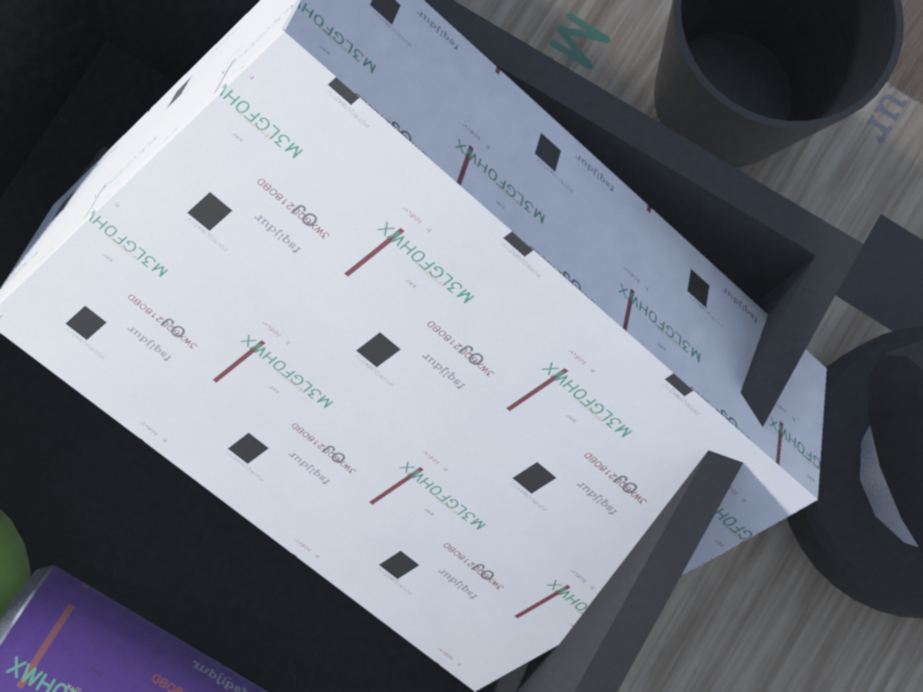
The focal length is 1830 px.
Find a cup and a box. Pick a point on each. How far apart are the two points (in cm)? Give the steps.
Cup: at (771, 70), depth ≈ 80.8 cm
Box: at (408, 328), depth ≈ 54.4 cm
Gap across the image ≈ 19.3 cm
Depth gap = 80.8 − 54.4 = 26.4 cm
Straight-line distance = √(gap across the image² + depth gap²) = √(19.3² + 26.4²) = 32.7 cm
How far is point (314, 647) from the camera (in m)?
0.74
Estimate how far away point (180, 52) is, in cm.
73.8
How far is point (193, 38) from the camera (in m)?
0.71
